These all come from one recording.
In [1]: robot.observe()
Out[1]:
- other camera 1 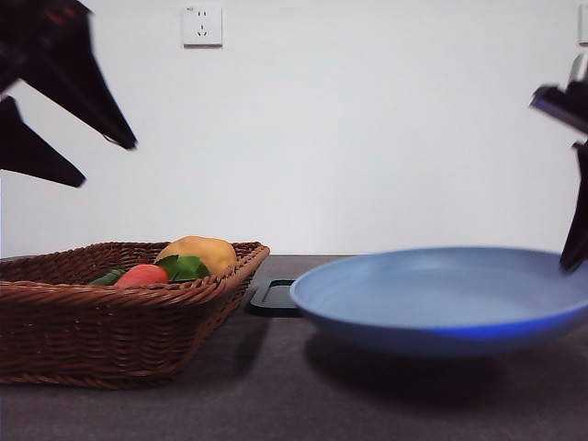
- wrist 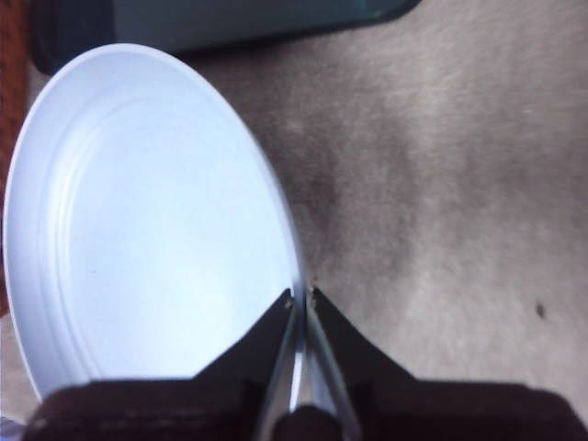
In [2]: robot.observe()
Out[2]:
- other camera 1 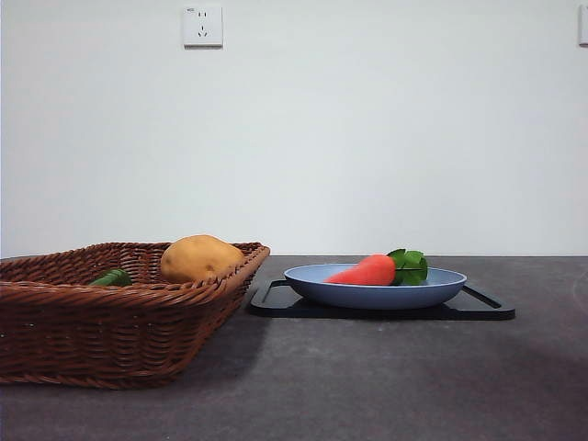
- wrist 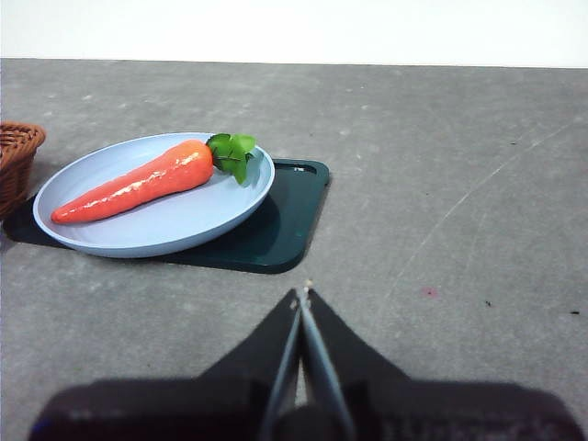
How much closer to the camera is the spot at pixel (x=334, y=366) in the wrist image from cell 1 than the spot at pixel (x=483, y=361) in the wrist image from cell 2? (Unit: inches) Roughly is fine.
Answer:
6 inches
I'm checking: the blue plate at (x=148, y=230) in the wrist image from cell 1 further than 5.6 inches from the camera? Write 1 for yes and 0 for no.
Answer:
1
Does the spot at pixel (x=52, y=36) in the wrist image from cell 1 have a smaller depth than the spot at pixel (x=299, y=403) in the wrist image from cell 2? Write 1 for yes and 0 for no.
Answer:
0
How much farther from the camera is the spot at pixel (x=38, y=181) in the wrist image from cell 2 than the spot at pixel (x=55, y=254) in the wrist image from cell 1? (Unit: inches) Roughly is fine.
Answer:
8 inches
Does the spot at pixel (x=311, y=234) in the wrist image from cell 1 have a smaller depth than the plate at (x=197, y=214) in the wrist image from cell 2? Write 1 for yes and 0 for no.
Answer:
1
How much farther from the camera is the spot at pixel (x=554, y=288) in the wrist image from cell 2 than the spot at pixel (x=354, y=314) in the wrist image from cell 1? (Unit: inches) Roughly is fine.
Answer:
3 inches
